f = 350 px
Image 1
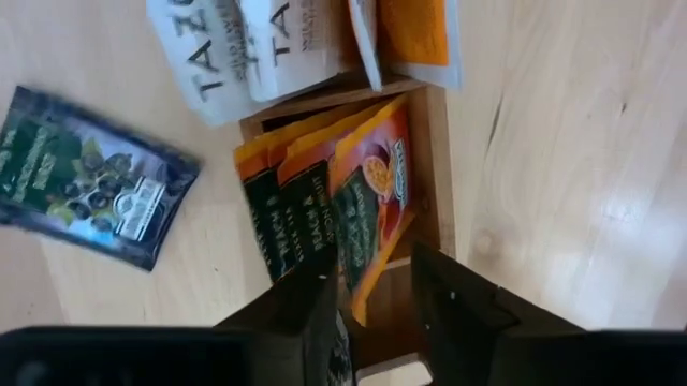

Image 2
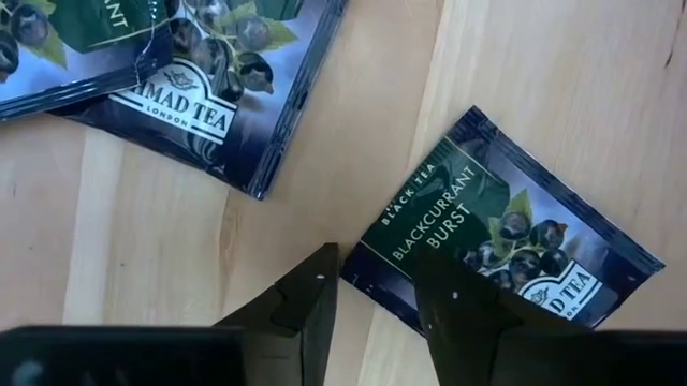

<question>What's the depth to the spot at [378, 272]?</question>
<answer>0.096 m</answer>
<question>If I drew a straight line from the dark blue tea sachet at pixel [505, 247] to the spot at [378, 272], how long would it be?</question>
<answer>0.036 m</answer>
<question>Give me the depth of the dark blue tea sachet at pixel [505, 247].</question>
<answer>0.096 m</answer>
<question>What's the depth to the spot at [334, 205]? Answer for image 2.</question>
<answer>0.094 m</answer>
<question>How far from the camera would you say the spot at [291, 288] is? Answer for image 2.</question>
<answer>0.073 m</answer>
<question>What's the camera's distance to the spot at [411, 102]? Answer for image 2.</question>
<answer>0.092 m</answer>
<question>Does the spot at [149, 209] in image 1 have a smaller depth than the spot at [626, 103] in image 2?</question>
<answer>No</answer>
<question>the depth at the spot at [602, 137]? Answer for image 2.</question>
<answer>0.098 m</answer>
